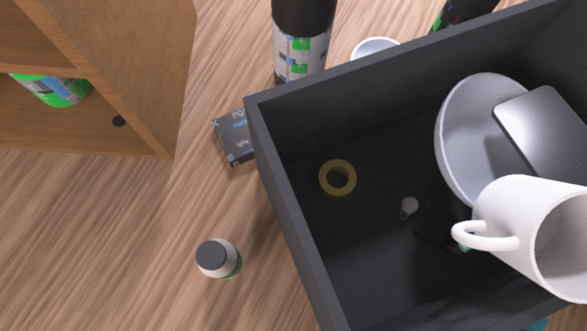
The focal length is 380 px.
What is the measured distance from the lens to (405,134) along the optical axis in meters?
0.570

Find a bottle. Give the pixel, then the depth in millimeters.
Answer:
(218, 258), 390 millimeters

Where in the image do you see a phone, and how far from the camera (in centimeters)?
(557, 141), 38.9 centimeters

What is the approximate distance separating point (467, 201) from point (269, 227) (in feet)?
0.849

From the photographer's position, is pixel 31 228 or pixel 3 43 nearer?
pixel 3 43

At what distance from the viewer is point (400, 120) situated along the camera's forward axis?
1.847 ft

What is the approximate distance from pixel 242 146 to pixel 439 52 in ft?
0.905

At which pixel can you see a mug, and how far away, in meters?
[562, 238], 0.350 meters

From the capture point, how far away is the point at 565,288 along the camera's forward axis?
291mm

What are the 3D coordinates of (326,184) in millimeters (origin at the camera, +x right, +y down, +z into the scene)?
(45, 26, 523)

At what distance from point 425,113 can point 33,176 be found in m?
0.572

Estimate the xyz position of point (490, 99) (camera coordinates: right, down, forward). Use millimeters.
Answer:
(231, -77, 444)

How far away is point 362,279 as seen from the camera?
0.505m

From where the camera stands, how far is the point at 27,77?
47.6 cm

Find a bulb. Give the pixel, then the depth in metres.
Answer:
[407,208], 0.516 metres

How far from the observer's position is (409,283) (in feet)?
1.657

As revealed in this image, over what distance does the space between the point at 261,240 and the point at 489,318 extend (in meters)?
0.292

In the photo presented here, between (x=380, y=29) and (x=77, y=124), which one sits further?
(x=380, y=29)

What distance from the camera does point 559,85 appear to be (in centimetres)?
45.8

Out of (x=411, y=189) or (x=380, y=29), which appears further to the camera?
(x=380, y=29)

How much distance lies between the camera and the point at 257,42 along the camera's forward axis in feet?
2.015
